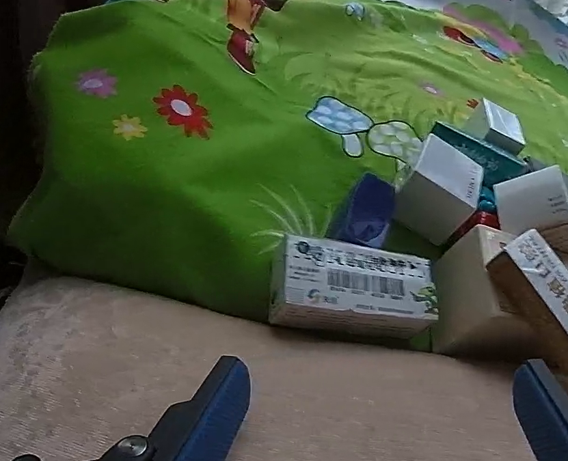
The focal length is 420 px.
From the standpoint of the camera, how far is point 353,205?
0.207 meters

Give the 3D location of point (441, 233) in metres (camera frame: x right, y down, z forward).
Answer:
(0.091, 0.001, 0.231)

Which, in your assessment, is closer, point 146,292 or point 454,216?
point 146,292

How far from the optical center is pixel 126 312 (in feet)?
0.542

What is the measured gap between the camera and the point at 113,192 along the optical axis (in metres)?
0.181

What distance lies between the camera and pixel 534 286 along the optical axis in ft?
0.495

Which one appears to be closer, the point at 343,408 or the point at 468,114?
the point at 343,408

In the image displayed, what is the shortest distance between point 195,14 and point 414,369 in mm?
252

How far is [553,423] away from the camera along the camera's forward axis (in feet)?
0.239

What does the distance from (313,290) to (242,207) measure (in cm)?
5.7

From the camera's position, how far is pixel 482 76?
1.369 ft

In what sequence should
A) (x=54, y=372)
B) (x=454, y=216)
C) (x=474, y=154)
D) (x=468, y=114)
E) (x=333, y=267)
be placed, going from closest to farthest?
(x=54, y=372)
(x=333, y=267)
(x=454, y=216)
(x=474, y=154)
(x=468, y=114)

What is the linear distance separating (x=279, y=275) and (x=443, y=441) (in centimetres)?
9.3

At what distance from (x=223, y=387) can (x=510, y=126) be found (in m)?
0.283

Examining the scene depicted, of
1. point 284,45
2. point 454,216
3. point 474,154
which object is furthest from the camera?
point 284,45

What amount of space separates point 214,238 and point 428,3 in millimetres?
517

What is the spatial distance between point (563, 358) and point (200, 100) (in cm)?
22.1

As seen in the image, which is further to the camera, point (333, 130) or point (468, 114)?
point (468, 114)

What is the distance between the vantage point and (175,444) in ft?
0.260

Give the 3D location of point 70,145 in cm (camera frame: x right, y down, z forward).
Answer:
(-10.4, -4.0, 18.1)

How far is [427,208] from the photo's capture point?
0.226 metres

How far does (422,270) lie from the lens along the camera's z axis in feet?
0.628

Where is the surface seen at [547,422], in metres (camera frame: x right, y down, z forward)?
(0.059, 0.045, 0.076)
